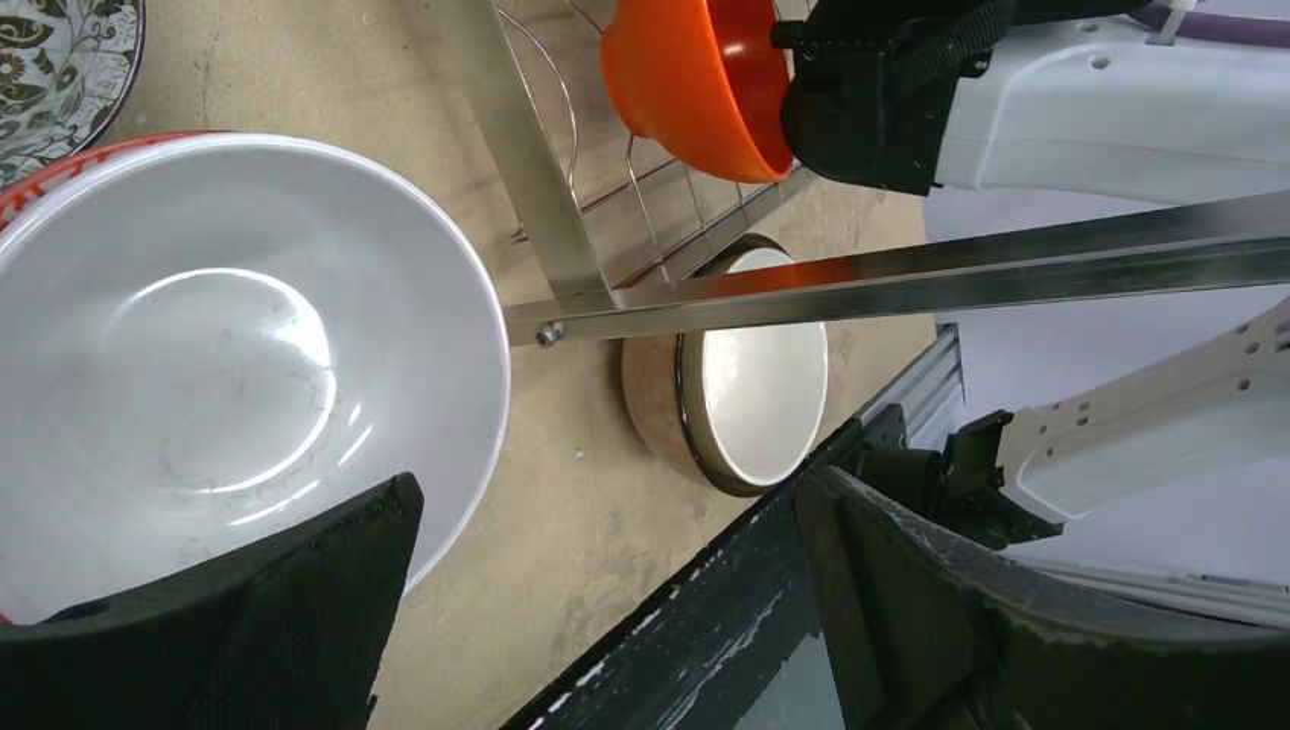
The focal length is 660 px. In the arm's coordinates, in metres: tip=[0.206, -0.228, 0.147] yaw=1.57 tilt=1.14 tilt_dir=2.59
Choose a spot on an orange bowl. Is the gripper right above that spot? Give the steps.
Orange bowl: pixel (691, 61)
Spot straight below the gripper: (497, 468)
Gap right in the image ≈ 0.064 m
Gap up in the image ≈ 0.134 m
Image right, in the arm's axes = (cos(yaw), sin(yaw)) = (cos(1.57), sin(1.57)) = (0.001, 1.000)
Image up, in the arm's axes = (-sin(yaw), cos(yaw)) = (-1.000, 0.001)
Move = gap right × image right + gap up × image up = 0.064 × (0.001, 1.000) + 0.134 × (-1.000, 0.001) = (-0.134, 0.064) m
Target = tip + move = (0.206, -0.228) + (-0.134, 0.064) = (0.072, -0.164) m
Distance to move = √((-0.134)² + 0.064²) = 0.148 m
Lined up (within 0.02 m)? 0.148 ≥ 0.02, so no
